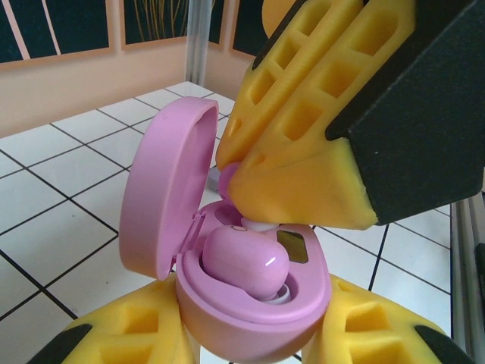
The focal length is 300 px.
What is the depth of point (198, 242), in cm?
8.0
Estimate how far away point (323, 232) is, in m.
0.45
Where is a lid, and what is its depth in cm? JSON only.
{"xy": [165, 185], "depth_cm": 5.4}
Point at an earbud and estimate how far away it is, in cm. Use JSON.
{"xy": [239, 257], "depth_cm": 6.6}
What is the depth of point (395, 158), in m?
0.07
